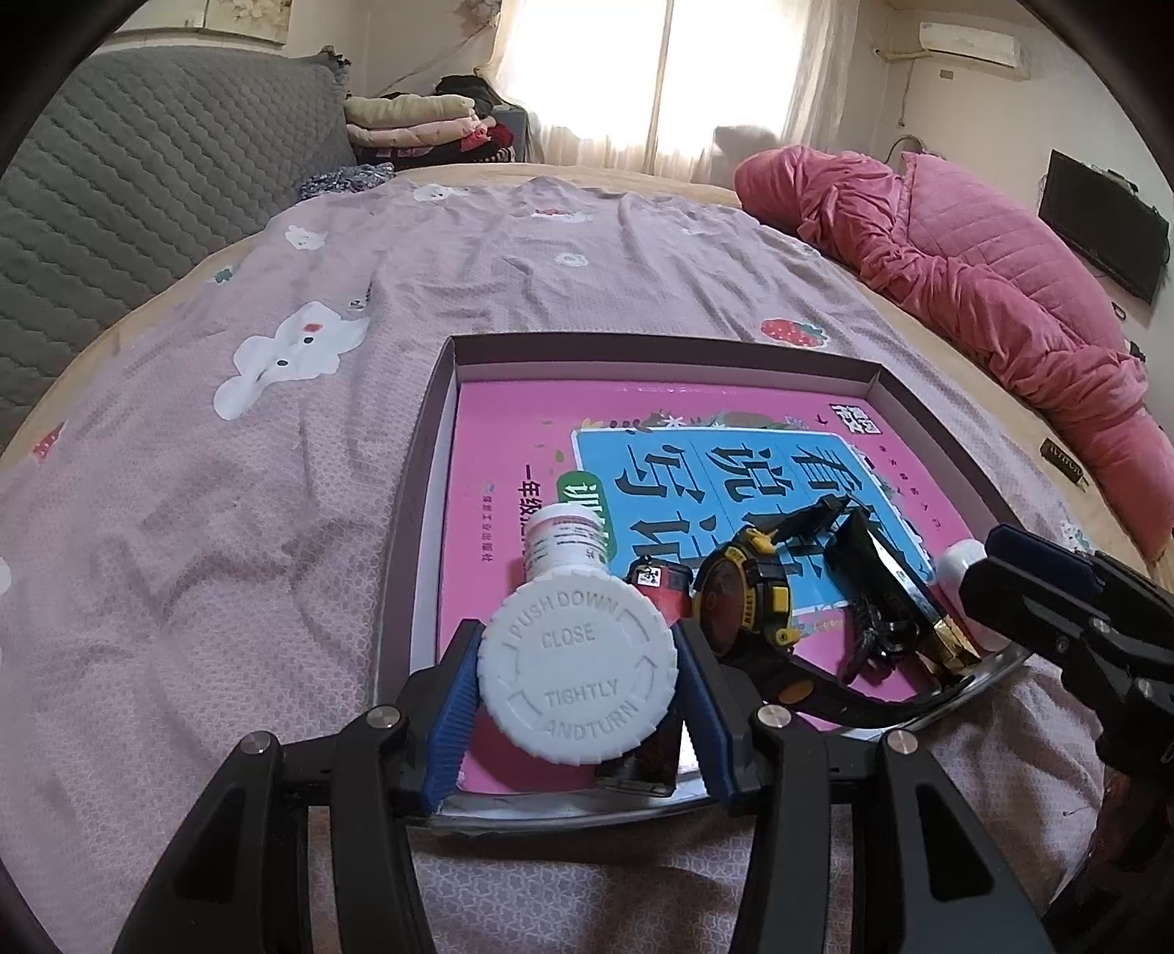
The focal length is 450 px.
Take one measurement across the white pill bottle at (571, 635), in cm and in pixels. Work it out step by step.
True span ~ 4.6 cm
Endpoints: (498, 607), (676, 677)
Apparent span = sqrt((676 - 498)**2 + (677 - 607)**2) = 191 px
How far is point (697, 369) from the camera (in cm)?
25.8
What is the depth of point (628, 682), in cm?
9.6
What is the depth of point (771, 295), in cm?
42.7
